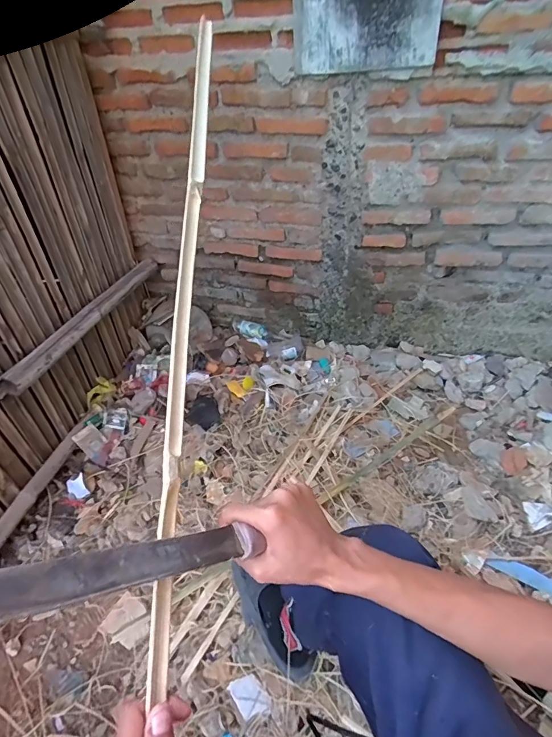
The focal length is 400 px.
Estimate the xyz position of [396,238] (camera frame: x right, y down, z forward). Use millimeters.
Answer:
(424, -456, 1416)

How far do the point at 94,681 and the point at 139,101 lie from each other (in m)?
1.639

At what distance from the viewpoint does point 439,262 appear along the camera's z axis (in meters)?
1.453

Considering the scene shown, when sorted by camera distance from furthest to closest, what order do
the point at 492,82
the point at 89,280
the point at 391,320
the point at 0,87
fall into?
the point at 391,320 → the point at 89,280 → the point at 492,82 → the point at 0,87

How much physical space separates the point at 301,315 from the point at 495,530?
983 mm

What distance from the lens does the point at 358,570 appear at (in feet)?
1.336

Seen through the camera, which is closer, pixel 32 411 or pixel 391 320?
pixel 32 411

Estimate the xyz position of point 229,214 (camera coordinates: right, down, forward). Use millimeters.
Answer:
(-169, -561, 1473)

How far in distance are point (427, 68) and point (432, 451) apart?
110.5 cm

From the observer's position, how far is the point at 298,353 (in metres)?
1.647

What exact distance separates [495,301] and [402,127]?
706 millimetres

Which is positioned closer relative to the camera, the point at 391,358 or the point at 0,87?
the point at 0,87

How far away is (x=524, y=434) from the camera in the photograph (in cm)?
132.9

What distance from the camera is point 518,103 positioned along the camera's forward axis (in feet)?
3.760

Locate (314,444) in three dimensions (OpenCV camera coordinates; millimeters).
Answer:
(123, 240, 1277)

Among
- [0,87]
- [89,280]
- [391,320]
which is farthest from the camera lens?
[391,320]

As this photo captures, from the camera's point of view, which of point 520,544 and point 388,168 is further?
point 388,168

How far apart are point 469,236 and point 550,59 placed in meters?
0.482

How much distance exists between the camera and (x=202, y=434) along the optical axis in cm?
129.2

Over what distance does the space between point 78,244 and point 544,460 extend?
162.0cm

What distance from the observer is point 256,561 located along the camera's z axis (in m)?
0.395

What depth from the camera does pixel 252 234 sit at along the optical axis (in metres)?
1.490

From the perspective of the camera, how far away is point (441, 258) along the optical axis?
1441mm
